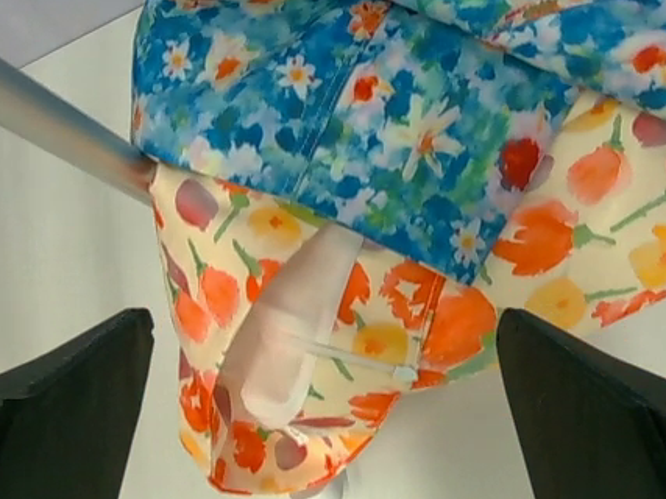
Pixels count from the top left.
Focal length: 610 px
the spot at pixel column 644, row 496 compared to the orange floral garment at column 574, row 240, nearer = the spot at pixel column 644, row 496
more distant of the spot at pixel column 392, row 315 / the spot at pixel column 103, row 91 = the spot at pixel column 103, row 91
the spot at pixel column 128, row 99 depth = 530 mm
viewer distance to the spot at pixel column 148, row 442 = 429 mm
